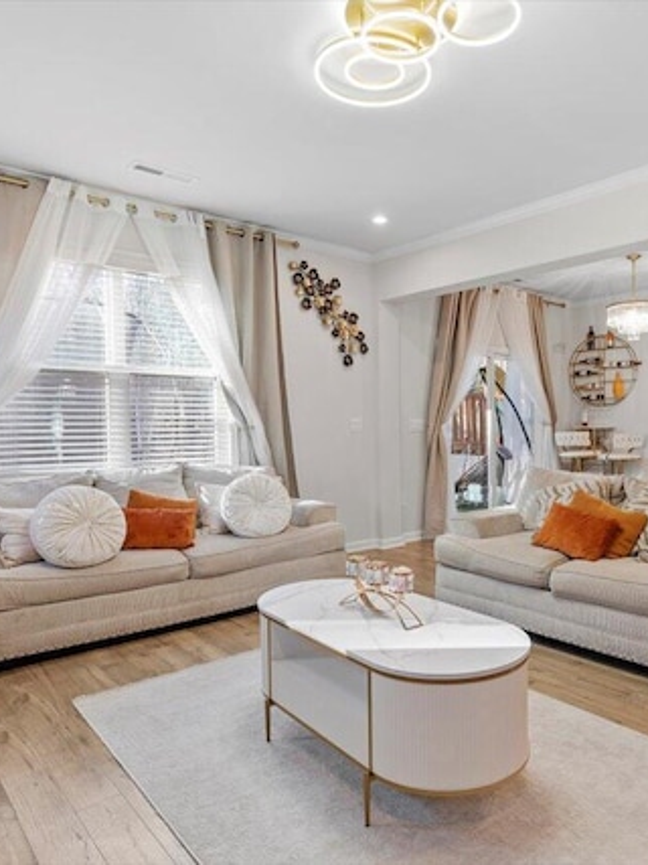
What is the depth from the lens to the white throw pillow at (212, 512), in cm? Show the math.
Opposite edges: (211, 483), (214, 534)
Actual size across the line of sight ≈ 34.5 cm
Size in pixels = √((214 − 211)² + (534 − 483)²) = 51 px
Focal length ≈ 610 px
Distance from the camera = focal length × actual size ÷ size in pixels = 610 × 34.5 ÷ 51 = 412.6 cm
